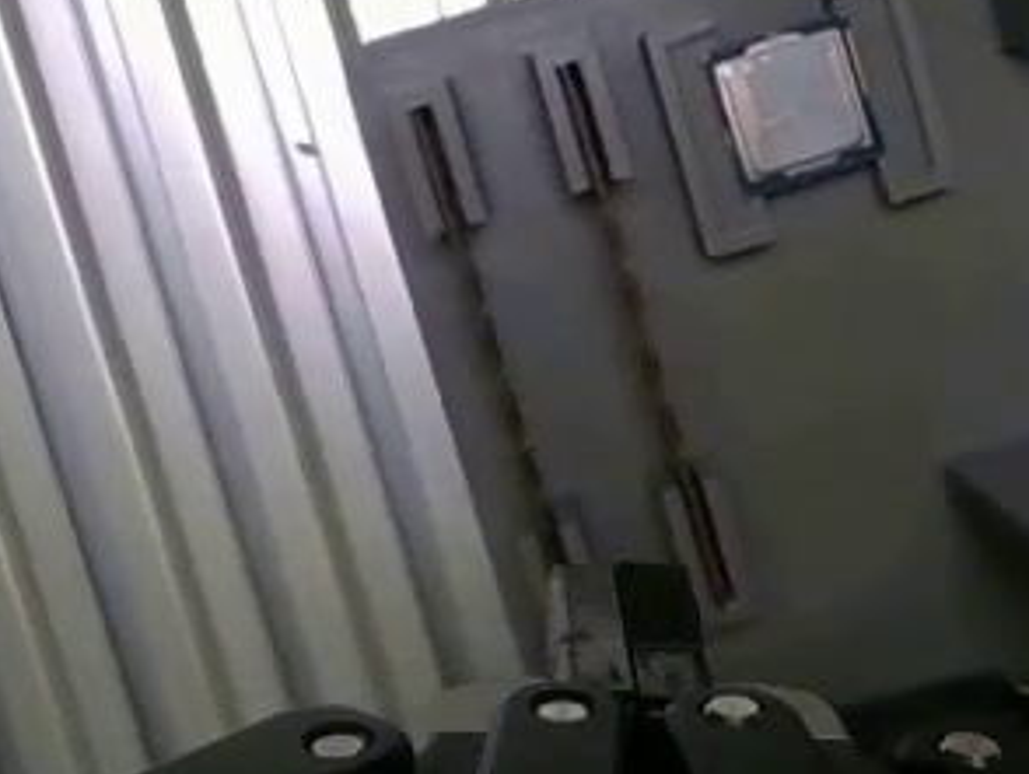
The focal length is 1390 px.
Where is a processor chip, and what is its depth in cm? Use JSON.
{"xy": [796, 117], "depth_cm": 33.7}
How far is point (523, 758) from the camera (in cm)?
10.6
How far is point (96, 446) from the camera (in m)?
0.355
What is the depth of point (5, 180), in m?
0.352
